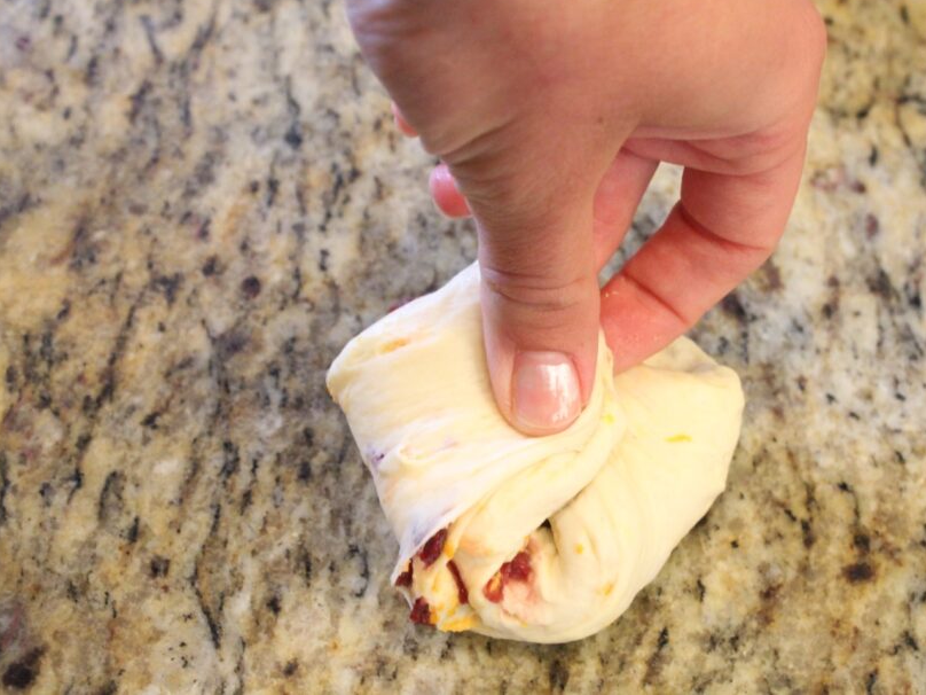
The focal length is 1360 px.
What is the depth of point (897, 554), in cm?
25.5
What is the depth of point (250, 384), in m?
0.272
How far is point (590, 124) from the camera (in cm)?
18.9
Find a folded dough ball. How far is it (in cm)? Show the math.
Position in the image: (528, 490)
Endpoints: (348, 422), (700, 514)
Size in pixels = sqrt((700 - 348)^2 + (514 - 422)^2) = 364 px
Actual size: about 6.3 cm
Distance from the camera = focal length * actual size / size in pixels = 1360 * 6.3 / 364 = 23.5 cm
